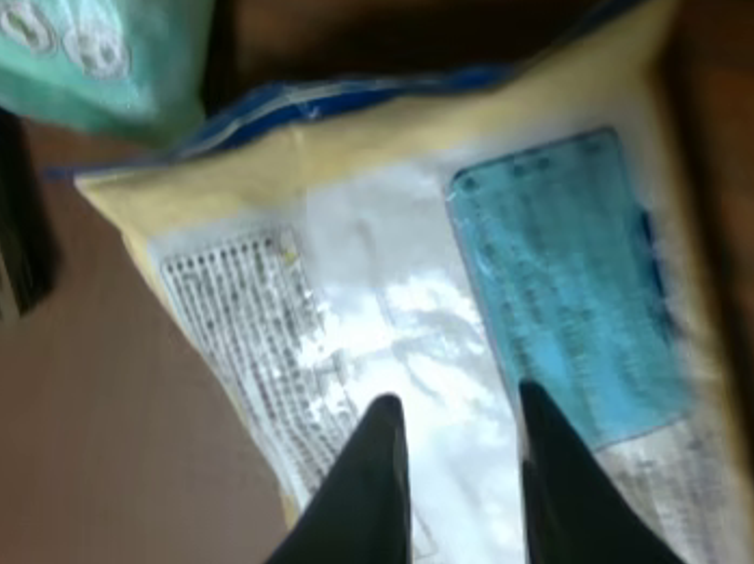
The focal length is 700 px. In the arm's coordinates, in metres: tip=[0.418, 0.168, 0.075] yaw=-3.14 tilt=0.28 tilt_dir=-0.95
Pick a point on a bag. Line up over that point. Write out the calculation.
Bag: at (44, 1)
Going straight down, the gripper lands at: (474, 330)
Gap right in the picture ≈ -0.087 m
Gap up in the picture ≈ 0.062 m
Picture right, in the arm's axes = (cos(yaw), sin(yaw)) = (cos(-3.14), sin(-3.14)) = (-1.000, -0.002)
Picture up, in the arm's axes = (-sin(yaw), cos(yaw)) = (0.002, -1.000)
Move = gap right · picture right + gap up · picture up = -0.087 · (-1.000, -0.002) + 0.062 · (0.002, -1.000) = (0.087, -0.062) m
Goal = tip + move = (0.418, 0.168) + (0.087, -0.062) = (0.505, 0.106) m
Length of the move = √(0.087² + (-0.062)²) = 0.107 m
Lined up already (within 0.02 m)? 0.107 ≥ 0.02, so no
